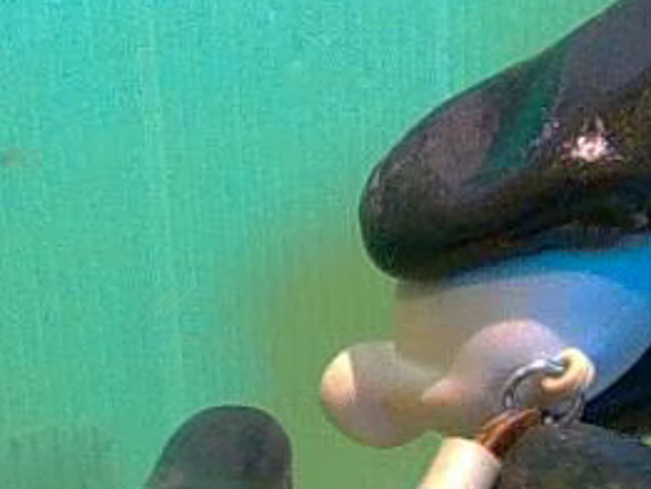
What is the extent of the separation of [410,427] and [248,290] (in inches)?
2.45

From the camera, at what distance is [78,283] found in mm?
161

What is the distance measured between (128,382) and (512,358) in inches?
3.27

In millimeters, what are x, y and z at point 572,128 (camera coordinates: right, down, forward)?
(22, -10, 93)

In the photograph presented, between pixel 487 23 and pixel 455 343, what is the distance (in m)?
0.10

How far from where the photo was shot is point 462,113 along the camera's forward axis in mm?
104

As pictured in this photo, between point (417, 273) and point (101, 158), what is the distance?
0.234 ft

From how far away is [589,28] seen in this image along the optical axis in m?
0.10

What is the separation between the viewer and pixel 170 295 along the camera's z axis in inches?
6.64

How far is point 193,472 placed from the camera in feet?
0.29

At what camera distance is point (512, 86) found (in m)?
0.10

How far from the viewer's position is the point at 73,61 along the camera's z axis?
15.6 cm

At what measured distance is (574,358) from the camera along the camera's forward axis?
4.05 inches

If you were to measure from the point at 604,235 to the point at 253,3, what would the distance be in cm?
8.9

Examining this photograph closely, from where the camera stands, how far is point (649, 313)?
4.24 inches

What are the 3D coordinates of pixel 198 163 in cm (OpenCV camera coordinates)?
(-2.1, -1.3, 16.8)

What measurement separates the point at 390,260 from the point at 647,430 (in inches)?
1.82

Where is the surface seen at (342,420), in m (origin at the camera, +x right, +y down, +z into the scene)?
(0.002, 0.023, 0.132)
